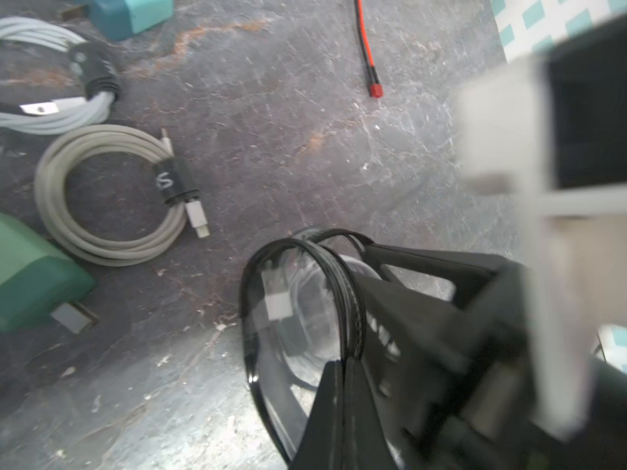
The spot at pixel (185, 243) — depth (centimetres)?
About 17.9 cm.
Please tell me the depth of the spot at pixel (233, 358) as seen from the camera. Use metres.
About 0.182 m.
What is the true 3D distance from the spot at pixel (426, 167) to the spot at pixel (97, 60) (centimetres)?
About 28.4 cm.
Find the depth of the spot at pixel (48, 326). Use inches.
About 5.9 in.
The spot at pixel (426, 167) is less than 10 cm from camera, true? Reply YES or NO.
NO.
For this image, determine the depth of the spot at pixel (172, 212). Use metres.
About 0.172 m.
